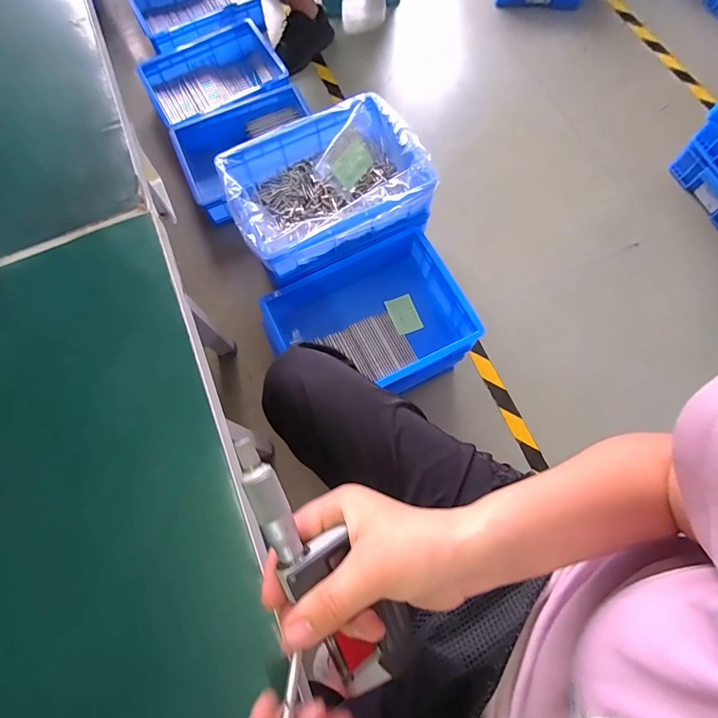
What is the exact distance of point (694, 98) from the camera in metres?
1.176

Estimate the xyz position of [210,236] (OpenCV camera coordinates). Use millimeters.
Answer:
(-427, -352, 1168)

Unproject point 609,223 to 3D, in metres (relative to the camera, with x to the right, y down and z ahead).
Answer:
(0.657, -0.355, 1.066)

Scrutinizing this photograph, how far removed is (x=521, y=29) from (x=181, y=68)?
108.8cm

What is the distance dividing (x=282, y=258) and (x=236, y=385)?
1.281 feet

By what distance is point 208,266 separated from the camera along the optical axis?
116.8 cm

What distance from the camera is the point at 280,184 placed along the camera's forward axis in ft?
3.087

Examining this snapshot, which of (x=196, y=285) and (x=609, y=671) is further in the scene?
(x=196, y=285)

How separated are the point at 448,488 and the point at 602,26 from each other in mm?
1567

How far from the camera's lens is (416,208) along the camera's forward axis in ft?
2.895

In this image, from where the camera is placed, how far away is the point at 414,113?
50.36 inches

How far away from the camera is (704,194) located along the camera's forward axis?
1056 millimetres

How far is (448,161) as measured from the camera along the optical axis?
1147 mm

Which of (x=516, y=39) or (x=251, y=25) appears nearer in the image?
(x=251, y=25)

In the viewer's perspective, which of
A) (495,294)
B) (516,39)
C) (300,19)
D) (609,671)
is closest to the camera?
(609,671)

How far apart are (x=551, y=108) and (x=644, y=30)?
48.6 cm

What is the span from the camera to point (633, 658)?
7.67 inches

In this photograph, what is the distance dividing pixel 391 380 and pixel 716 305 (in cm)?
106.4

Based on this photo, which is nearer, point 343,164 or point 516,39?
point 343,164

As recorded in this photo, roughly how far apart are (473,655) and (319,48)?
5.020 feet

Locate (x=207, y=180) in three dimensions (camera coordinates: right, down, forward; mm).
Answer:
(-430, -507, 1151)

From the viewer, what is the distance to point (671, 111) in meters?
1.234

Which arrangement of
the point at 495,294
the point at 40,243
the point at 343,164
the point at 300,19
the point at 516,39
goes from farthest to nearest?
the point at 516,39, the point at 300,19, the point at 495,294, the point at 343,164, the point at 40,243
